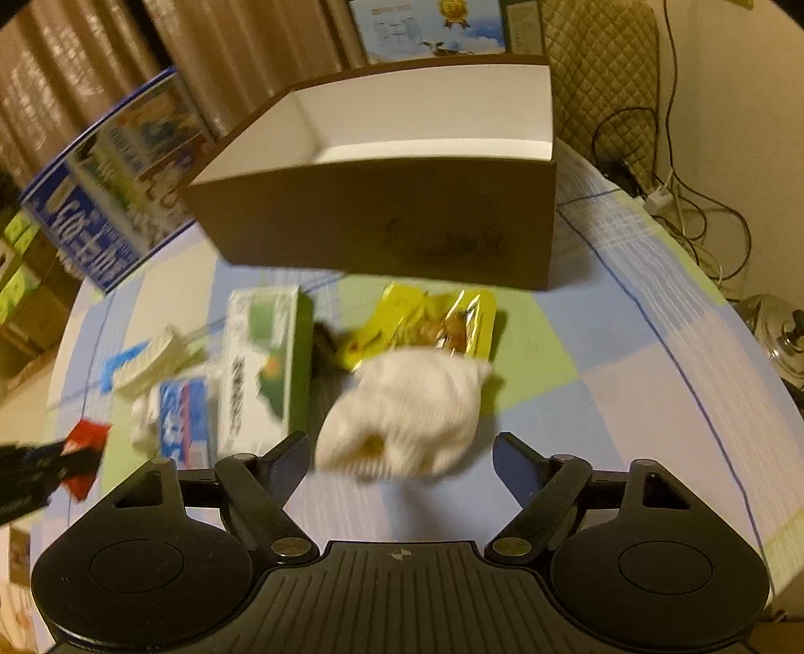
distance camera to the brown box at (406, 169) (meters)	0.22
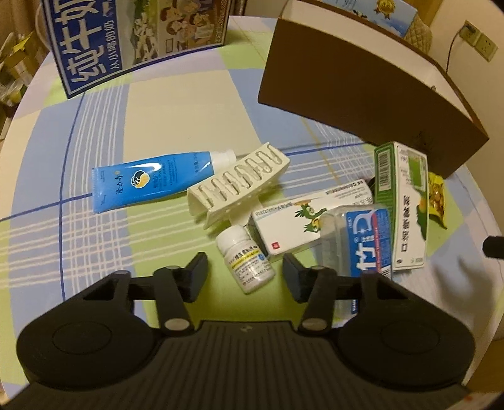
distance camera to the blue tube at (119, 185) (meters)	0.20
